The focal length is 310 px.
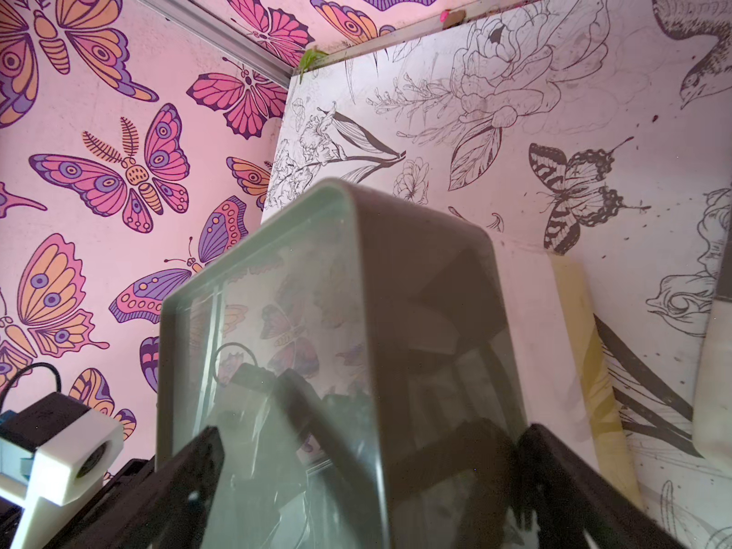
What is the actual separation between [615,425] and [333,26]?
0.55 meters

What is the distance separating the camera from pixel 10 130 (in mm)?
436

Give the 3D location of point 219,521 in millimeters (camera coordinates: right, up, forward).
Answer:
(-70, -110, 150)

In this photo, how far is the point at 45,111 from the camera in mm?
452

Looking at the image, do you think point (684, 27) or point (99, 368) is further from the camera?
point (99, 368)

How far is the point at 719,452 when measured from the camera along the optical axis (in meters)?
0.17

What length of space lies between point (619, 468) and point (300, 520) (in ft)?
0.65

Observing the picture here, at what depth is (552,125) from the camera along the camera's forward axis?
25.0 centimetres

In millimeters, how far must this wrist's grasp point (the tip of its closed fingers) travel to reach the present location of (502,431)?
41

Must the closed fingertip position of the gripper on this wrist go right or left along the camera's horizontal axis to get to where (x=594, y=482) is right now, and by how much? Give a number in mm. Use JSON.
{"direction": "right", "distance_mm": 50}

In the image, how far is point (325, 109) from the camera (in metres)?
0.49

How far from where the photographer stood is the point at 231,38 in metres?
0.55

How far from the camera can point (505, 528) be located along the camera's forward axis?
0.09 m

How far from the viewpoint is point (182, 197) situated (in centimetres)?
58.9

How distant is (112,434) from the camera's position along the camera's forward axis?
173mm

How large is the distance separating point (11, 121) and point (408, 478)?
26.22 inches

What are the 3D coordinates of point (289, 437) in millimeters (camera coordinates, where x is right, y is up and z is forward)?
(-31, -62, 128)

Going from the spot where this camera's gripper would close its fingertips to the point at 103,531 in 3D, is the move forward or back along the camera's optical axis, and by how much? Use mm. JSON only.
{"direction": "back", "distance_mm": 34}

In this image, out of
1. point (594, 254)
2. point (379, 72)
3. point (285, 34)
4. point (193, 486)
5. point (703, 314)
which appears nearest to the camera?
point (193, 486)

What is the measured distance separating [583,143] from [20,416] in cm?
38.3

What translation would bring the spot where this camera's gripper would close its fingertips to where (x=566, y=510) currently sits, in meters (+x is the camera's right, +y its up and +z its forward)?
(0.048, -0.006, -0.018)

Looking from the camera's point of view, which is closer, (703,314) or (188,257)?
(703,314)

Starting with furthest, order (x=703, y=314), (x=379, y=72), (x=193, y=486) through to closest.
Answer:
(x=379, y=72) > (x=703, y=314) > (x=193, y=486)

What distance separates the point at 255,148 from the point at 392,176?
0.41 metres

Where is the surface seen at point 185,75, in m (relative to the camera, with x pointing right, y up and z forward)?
(-0.319, 0.328, 0.545)

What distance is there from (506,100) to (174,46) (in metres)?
0.56

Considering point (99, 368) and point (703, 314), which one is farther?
point (99, 368)
